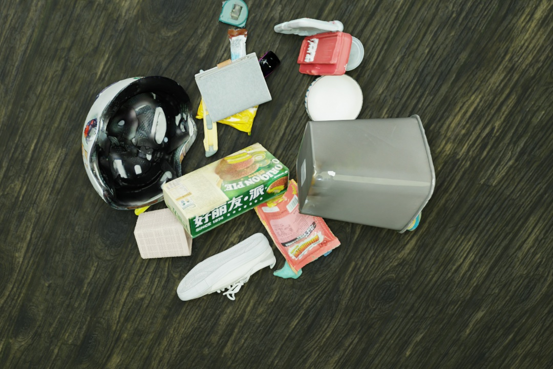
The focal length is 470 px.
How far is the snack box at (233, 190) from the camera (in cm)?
95.9
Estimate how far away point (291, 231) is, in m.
1.016
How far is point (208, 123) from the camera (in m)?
0.967
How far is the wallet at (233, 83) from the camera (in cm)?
94.3
